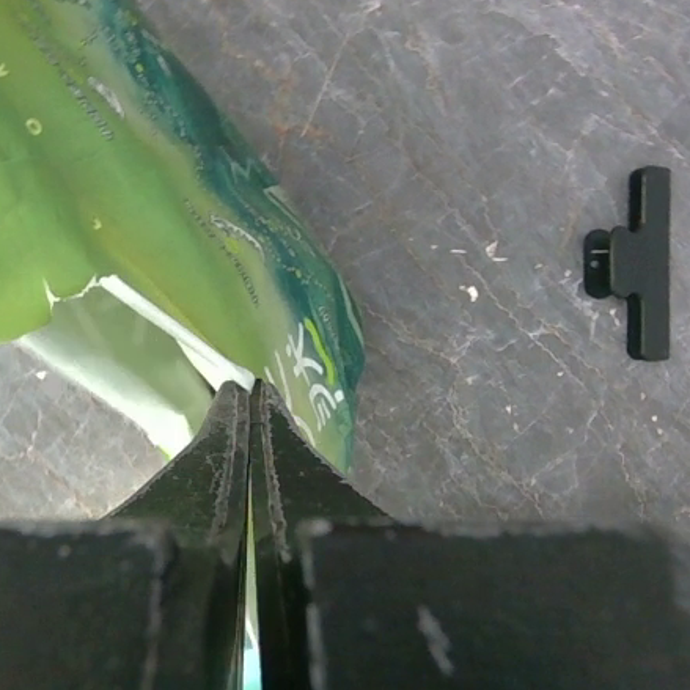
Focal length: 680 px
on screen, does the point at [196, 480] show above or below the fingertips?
below

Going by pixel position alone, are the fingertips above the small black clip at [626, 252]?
no

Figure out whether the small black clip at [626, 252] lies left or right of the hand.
right

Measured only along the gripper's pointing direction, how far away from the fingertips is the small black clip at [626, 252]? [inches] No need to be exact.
6 inches

